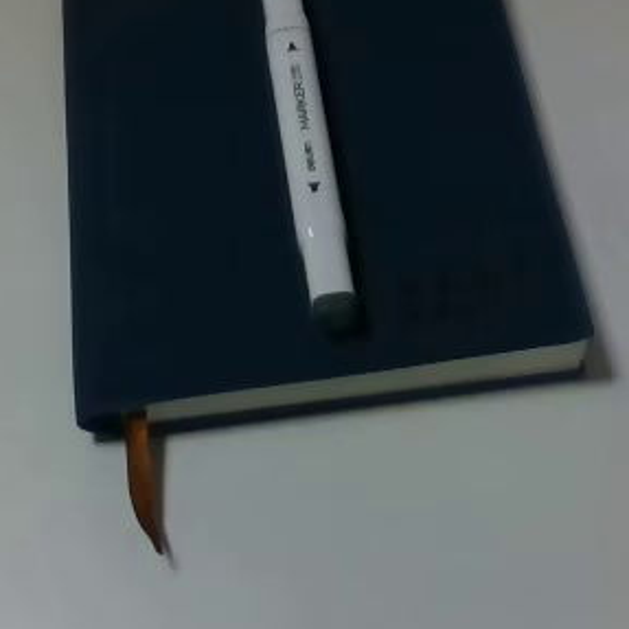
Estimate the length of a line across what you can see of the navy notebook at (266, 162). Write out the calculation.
Real span ≈ 15.4 cm
Edge pixels: (71, 193), (532, 122)
Apparent span = √((532 - 71)² + (193 - 122)²) = 466 px
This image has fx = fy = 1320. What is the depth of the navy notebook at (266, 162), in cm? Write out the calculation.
Distance from the camera = focal length × real span / apparent span = 1320 × 15.4 / 466 = 43.6 cm
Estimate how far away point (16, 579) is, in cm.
38.2
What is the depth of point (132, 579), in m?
0.379
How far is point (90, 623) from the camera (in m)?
0.373
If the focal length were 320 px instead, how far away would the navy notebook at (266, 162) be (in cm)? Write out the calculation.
Distance from the camera = focal length × real span / apparent span = 320 × 15.4 / 466 = 10.6 cm
